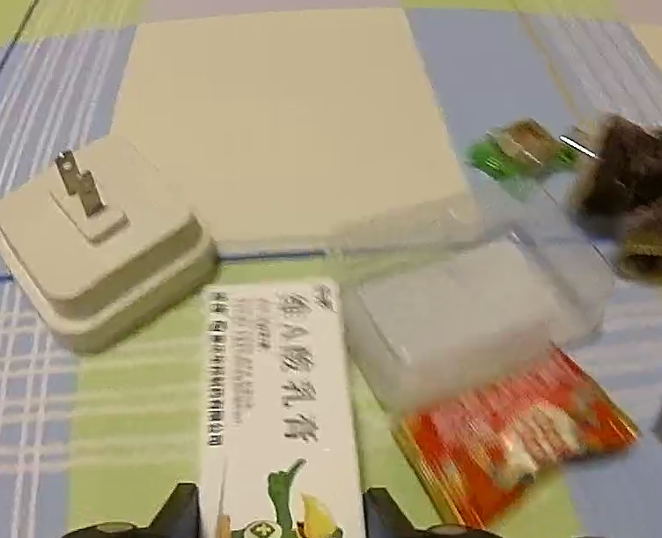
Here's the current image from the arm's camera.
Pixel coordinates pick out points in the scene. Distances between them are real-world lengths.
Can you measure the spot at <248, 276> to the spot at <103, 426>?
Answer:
7.3 cm
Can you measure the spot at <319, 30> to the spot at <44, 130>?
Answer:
15.0 cm
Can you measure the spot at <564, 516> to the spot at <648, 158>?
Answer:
13.7 cm
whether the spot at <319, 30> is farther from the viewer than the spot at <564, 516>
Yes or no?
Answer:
Yes
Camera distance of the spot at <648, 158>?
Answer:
22.9 cm
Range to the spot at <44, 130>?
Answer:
27.7 cm
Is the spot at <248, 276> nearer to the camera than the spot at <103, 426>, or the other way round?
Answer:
The spot at <103, 426>
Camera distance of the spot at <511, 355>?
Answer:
21.3 cm
